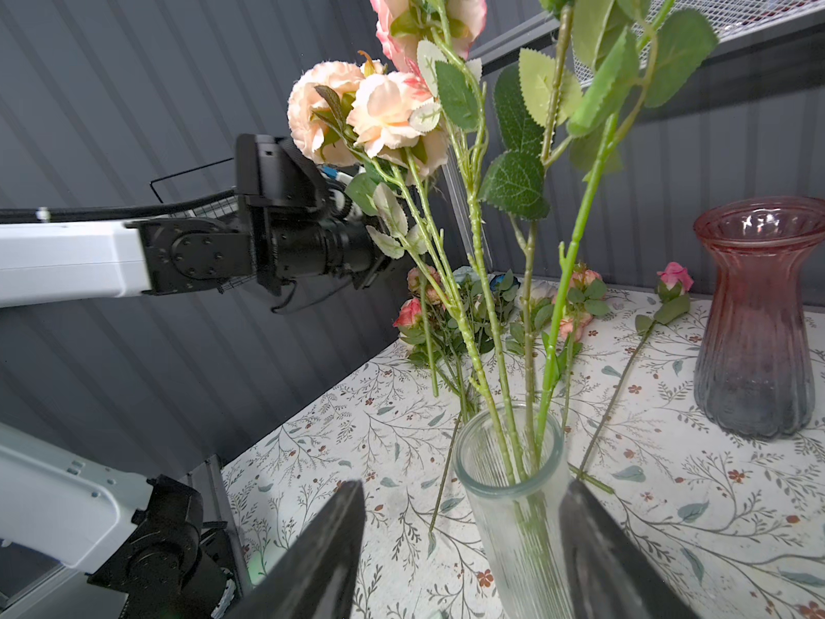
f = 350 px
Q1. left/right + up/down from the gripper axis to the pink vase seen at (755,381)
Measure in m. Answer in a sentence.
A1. The in-plane displacement from the gripper axis to the pink vase seen at (755,381) amounts to 0.284 meters right and 0.127 meters down.

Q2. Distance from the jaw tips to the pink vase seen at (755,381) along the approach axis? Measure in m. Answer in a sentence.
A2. Moving straight along its axis, the tool tip reaches the level of the pink vase after 0.201 meters.

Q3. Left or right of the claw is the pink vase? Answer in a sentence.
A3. The side of the gripper that the pink vase is on is the right.

